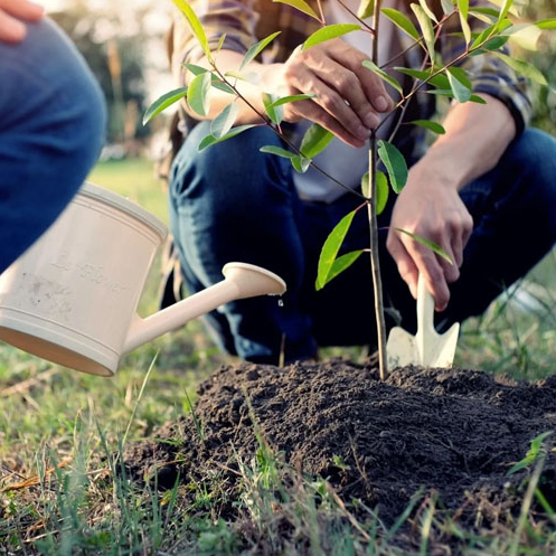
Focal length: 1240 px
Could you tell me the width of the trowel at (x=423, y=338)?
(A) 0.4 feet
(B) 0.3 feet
(B) 0.3 feet
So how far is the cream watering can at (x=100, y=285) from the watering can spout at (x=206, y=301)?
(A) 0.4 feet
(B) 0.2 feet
(A) 0.4 feet
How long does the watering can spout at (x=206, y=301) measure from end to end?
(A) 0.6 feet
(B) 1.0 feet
(A) 0.6 feet
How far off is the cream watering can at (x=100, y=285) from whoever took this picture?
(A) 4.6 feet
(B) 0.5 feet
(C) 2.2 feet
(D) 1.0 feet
(A) 4.6 feet
